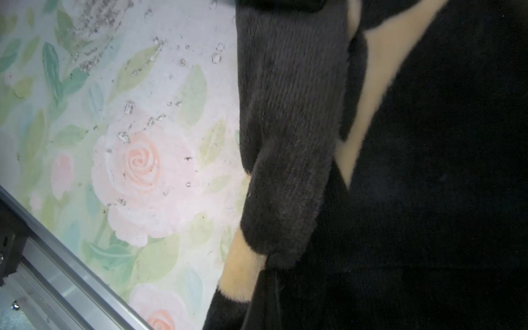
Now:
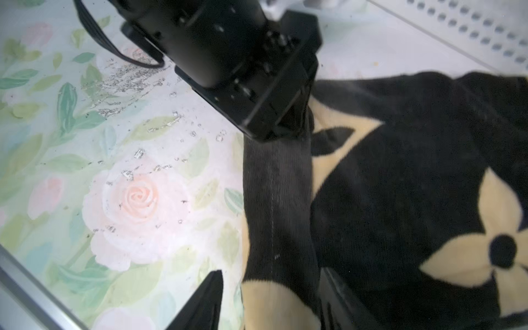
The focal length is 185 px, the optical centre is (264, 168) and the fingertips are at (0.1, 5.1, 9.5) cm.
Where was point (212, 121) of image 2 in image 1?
[203, 34]
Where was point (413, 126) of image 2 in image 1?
out of view
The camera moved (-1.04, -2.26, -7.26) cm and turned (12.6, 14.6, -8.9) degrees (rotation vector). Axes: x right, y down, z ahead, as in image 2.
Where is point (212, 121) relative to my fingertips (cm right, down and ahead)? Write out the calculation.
Same point in image 1: (203, 34)
Lens distortion: small
Without the rotation = (203, 34) rotated by (-12.6, -14.6, 8.9) degrees = (176, 68)
Parallax in y = 68 - 121 = -53 px
Pixels from centre = 68 - 168 = -100 px
Depth = (focal length · move down - pixels from centre · move ahead) / parallax = (185 · (-2.26) - (-100) · (-7.26)) / (-53) = (-418.1 - 726) / (-53) = -1144.1 / (-53) = 21.6 cm
Right of the camera ≈ -6.0 cm
Down from the camera ≈ -5.2 cm
From the fingertips = (right, down, depth) - fingertips = (-6.0, -5.2, 21.6) - (0.1, 5.1, 9.5) = (-6.1, -10.3, 12.1) cm
Between the fingers? no
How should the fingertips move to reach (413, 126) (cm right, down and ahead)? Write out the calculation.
Same point in image 1: out of view, so can't triangulate
Depth by eye ≈ 18.2 cm
Right of the camera ≈ 14.6 cm
Down from the camera ≈ -3.9 cm
From the fingertips = (right, down, depth) - fingertips = (14.6, -3.9, 18.2) - (0.1, 5.1, 9.5) = (14.5, -9.0, 8.7) cm
Between the fingers? no
